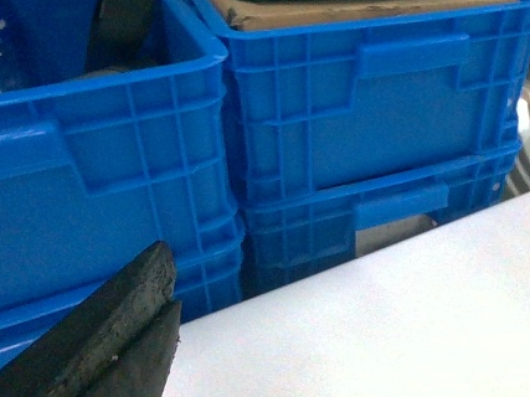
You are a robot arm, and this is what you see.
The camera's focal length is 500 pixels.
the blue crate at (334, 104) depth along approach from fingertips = 0.31 m.
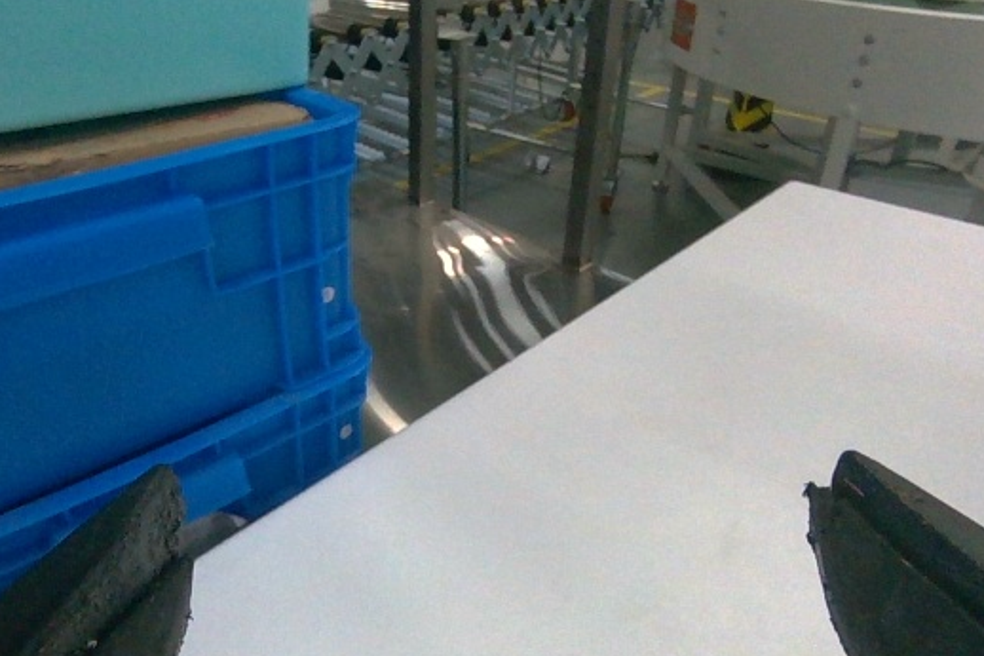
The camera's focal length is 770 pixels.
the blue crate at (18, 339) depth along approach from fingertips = 0.22 m.
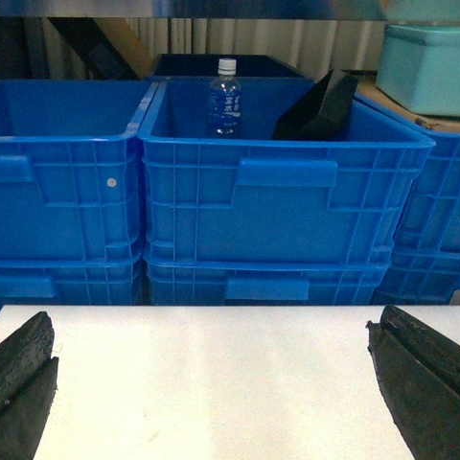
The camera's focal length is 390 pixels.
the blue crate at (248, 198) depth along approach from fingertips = 0.32 m.
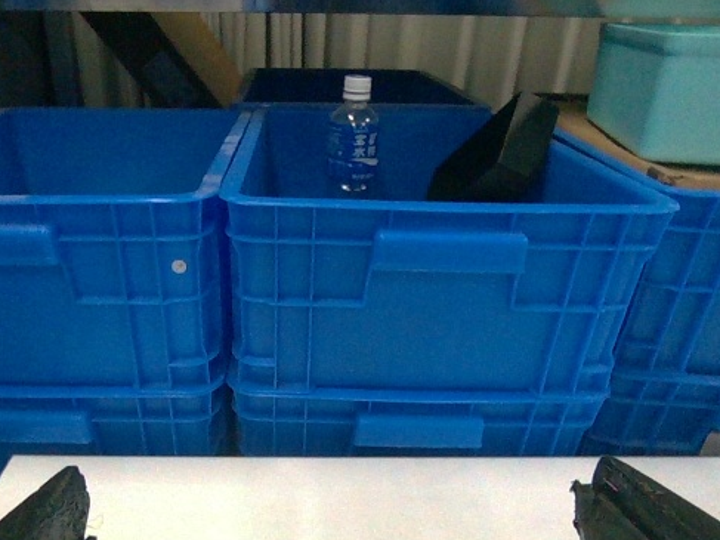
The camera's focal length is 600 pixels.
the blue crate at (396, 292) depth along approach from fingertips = 0.32 m.
